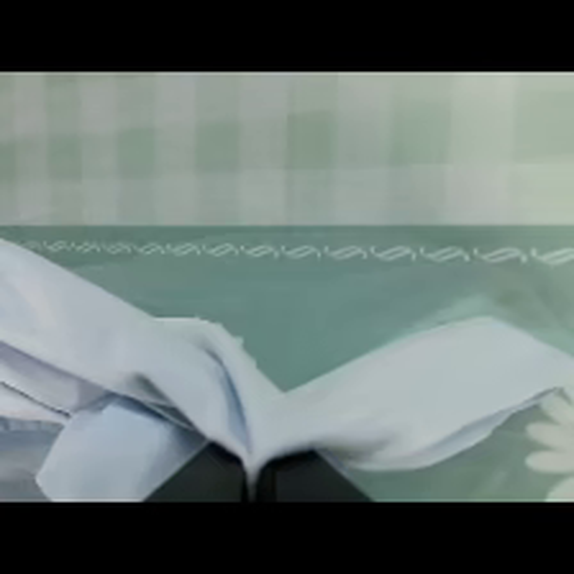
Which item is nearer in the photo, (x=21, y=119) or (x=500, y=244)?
(x=500, y=244)

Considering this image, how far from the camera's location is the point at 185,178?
497mm

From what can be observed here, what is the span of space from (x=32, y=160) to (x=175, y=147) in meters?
0.162

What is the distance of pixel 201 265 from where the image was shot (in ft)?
1.641

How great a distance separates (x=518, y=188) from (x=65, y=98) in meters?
0.394

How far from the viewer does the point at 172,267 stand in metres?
0.513

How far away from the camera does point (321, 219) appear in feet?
1.476

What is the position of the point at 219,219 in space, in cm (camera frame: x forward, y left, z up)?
(48.9, 2.5, 8.3)

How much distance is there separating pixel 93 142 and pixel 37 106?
73 mm

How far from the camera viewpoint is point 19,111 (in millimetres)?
563

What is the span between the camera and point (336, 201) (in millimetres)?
443

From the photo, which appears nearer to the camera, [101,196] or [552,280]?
[552,280]

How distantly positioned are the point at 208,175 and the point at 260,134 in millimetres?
55

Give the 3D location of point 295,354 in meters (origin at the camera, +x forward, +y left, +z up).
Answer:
(0.467, -0.037, -0.029)

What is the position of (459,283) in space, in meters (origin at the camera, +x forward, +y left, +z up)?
(0.413, -0.148, 0.025)

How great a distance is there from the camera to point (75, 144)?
0.541 m

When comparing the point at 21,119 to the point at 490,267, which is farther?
the point at 21,119

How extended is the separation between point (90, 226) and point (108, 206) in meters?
0.029

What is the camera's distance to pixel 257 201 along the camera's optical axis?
1.546 ft

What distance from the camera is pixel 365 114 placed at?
0.427 m

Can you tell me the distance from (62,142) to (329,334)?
30.8 cm
